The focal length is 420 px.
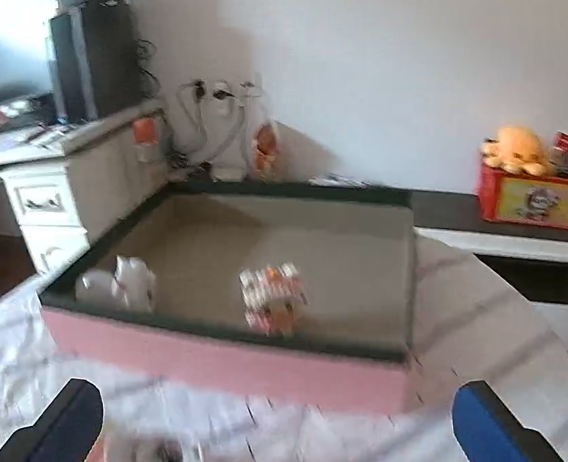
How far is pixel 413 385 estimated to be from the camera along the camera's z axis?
26.3 centimetres

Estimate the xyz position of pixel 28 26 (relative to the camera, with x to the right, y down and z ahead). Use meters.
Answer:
(-0.958, -0.802, 1.248)

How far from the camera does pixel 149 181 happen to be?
128.4cm

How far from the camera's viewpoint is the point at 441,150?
1.282 metres

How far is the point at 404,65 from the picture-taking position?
1.196 metres

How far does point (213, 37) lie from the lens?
1294mm

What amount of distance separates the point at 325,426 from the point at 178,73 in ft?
4.547

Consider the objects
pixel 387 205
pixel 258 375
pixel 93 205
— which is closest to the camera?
pixel 258 375

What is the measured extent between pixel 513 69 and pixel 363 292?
113.2 cm

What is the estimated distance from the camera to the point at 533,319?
0.309 metres

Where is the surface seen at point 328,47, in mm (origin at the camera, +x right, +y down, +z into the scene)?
(141, -577, 1228)

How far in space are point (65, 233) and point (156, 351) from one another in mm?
1019

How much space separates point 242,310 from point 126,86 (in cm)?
117.6

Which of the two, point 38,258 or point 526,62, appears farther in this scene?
point 38,258

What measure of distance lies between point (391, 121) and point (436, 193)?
274mm

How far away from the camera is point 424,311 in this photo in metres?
0.331

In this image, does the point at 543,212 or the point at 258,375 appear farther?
the point at 543,212

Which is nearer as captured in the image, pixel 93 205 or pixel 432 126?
pixel 93 205

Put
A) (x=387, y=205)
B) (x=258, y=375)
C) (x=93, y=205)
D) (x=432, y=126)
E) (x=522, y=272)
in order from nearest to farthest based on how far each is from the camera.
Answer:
(x=258, y=375) → (x=387, y=205) → (x=522, y=272) → (x=93, y=205) → (x=432, y=126)

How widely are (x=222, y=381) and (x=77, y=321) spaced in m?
0.120

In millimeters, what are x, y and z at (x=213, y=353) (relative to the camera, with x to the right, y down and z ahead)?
(-45, 78, 257)

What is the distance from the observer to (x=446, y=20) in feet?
3.589

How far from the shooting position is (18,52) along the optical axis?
4.276ft
